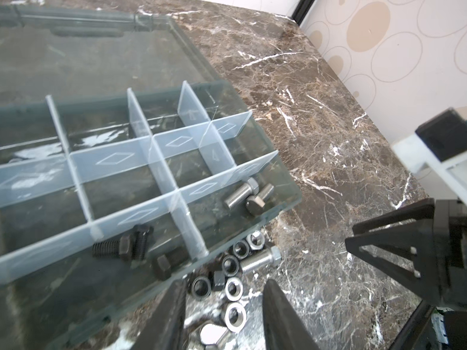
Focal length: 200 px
* **Euclidean distance to the silver screw at x=248, y=189 from fingertips:** 0.177m
* **the grey organizer box at x=59, y=170 gripper-relative location:** Left by 0.146m, then up by 0.012m, then forward by 0.106m
